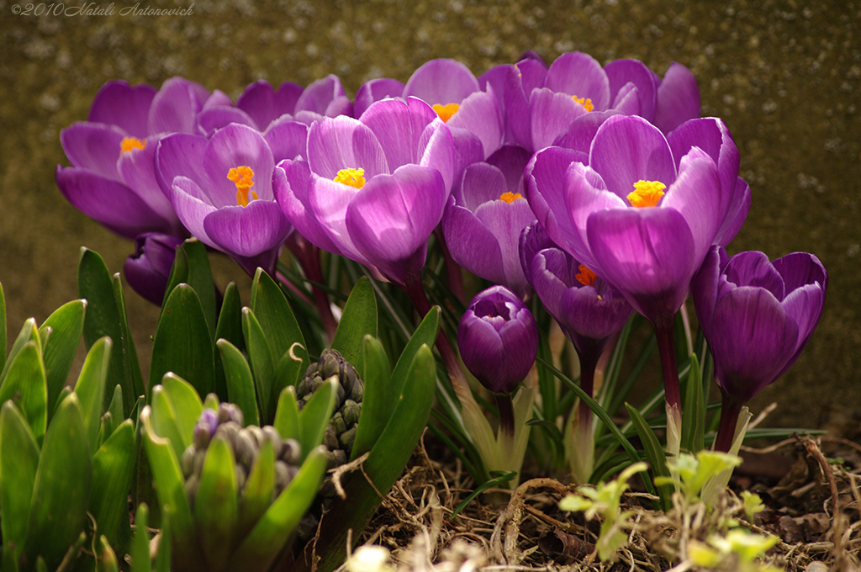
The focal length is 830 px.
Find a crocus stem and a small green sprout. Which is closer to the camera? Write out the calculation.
Crocus stem: at (670, 389), depth ≈ 20.4 cm
Small green sprout: at (606, 509), depth ≈ 16.3 cm
Depths: 16.3 < 20.4
Closer to the camera: small green sprout
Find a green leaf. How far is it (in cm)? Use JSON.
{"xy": [108, 324], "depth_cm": 23.7}
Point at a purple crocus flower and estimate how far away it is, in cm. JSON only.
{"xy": [587, 98], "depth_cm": 25.3}
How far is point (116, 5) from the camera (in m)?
0.34
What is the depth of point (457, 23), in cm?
32.5
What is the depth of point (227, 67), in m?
0.34
